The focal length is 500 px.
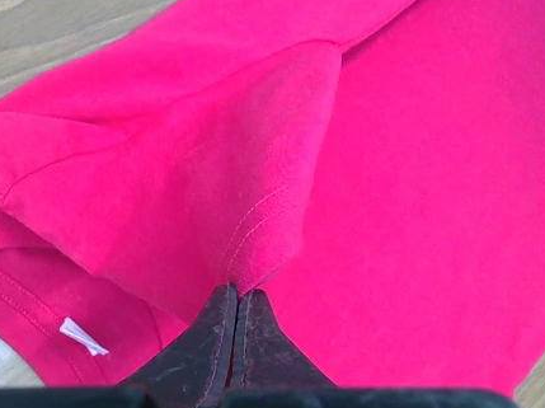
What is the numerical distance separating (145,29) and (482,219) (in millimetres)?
273

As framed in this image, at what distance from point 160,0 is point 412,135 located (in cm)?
19.8

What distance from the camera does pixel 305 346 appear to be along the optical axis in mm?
304

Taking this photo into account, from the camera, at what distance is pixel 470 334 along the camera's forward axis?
35.3cm

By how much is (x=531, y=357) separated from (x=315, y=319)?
0.606ft

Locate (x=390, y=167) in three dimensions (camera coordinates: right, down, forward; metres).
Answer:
(0.084, -0.026, 0.359)

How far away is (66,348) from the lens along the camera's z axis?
0.250 meters

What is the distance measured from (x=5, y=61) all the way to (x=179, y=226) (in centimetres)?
15.2

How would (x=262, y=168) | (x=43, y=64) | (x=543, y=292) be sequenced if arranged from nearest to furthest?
(x=262, y=168) < (x=43, y=64) < (x=543, y=292)

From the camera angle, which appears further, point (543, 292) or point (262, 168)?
point (543, 292)

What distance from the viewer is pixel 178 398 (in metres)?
0.068

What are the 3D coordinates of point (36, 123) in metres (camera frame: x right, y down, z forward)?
(-0.117, -0.039, 0.245)

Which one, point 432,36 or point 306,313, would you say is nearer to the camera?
point 306,313

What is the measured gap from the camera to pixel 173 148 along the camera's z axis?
0.838 feet

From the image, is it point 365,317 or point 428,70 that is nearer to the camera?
point 365,317

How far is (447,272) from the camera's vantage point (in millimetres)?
357

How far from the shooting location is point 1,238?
0.819 ft

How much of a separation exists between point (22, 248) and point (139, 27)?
0.499 ft

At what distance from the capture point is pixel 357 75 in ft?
1.204

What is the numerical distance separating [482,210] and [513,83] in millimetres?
122

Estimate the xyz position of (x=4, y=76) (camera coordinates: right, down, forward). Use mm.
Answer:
(-150, -71, 279)

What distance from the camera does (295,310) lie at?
307mm

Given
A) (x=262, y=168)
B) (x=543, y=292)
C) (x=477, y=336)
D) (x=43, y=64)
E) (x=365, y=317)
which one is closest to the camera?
(x=262, y=168)
